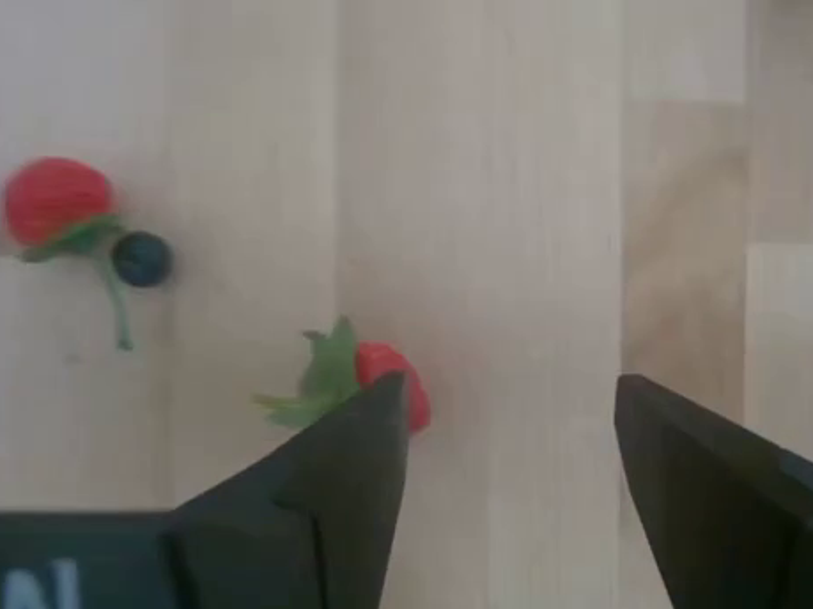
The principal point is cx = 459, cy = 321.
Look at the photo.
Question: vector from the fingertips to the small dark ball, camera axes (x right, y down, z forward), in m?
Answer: [-0.098, -0.035, 0.051]

